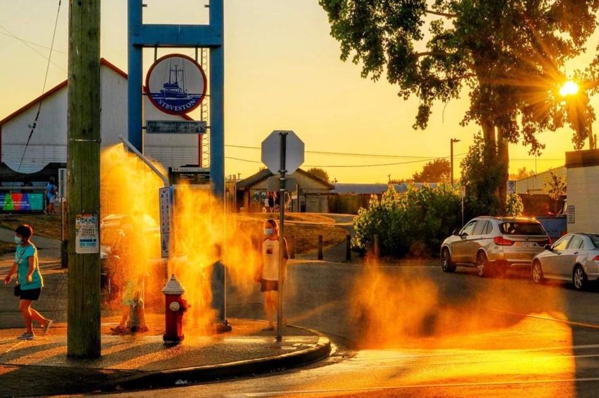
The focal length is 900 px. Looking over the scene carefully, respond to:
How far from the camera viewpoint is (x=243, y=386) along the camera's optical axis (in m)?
9.45

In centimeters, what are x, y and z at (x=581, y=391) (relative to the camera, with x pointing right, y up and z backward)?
(267, -182, -849)

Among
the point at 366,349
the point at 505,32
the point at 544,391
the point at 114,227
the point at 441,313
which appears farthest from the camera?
the point at 505,32

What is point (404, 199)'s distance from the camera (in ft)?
123

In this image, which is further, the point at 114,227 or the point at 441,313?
the point at 114,227

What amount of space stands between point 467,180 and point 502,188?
58.5 inches

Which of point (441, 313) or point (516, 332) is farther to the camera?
point (441, 313)

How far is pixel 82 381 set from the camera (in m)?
9.37

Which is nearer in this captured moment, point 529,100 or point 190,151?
point 529,100

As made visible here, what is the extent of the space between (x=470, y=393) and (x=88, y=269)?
183 inches

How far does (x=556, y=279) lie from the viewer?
22.0 meters

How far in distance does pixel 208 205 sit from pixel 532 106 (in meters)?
22.2

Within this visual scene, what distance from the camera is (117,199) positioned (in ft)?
127

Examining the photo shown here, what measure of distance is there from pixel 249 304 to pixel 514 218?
920cm

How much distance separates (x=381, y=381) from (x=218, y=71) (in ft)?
22.7

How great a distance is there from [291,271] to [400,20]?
1321cm

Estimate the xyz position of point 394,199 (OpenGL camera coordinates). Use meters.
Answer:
(4.02, -0.01, -37.94)

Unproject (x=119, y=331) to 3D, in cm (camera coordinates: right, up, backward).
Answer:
(-263, -194, -1314)

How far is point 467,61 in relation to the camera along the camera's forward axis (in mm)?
34430

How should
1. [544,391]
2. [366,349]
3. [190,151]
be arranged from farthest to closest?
[190,151] > [366,349] > [544,391]

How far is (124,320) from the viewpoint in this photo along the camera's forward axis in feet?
43.6

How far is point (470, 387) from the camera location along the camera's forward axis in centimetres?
880

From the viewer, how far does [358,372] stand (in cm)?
1026
